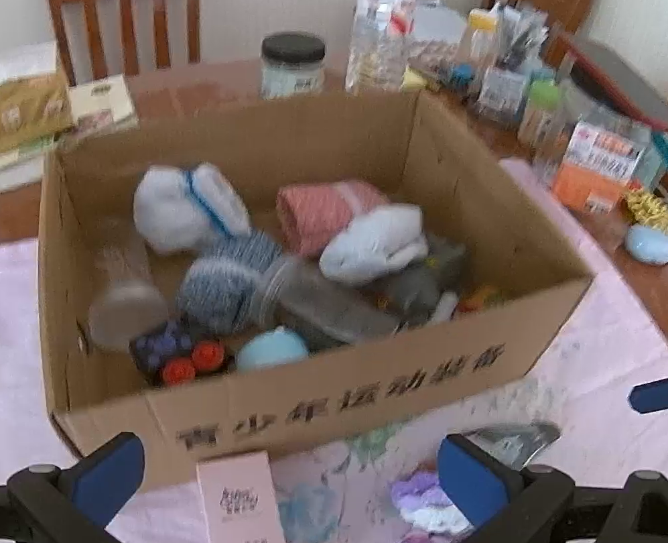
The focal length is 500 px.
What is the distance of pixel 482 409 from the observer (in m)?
0.313

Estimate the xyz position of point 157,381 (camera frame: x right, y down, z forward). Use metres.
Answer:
(-0.106, 0.066, 0.283)

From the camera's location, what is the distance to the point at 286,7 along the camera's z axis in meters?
1.240

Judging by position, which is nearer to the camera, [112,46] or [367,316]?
[367,316]

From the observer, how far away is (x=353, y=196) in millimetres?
393

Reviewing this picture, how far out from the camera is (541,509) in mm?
76

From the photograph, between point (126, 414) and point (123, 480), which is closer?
point (123, 480)

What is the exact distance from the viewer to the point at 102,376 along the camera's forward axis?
28.9cm

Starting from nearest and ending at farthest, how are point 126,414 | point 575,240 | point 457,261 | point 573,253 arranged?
point 126,414 → point 573,253 → point 457,261 → point 575,240

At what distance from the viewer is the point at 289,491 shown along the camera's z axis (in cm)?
26.4

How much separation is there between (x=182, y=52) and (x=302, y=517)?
4.002ft

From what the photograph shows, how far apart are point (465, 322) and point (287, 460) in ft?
0.435

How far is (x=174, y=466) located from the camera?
0.785ft

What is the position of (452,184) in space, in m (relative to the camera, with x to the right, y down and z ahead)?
(0.091, -0.068, 0.374)

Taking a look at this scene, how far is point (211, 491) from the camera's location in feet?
0.759

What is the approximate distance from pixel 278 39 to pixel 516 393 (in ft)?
1.442

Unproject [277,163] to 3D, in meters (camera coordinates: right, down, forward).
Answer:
(-0.044, -0.087, 0.391)

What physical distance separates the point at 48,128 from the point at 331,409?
418mm

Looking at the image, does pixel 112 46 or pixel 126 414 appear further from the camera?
pixel 112 46

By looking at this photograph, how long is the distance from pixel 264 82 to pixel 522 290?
14.82 inches

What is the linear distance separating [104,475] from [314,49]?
502 millimetres

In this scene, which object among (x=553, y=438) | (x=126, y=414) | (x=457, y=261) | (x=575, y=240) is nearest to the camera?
(x=126, y=414)

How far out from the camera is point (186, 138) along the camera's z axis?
1.136 ft
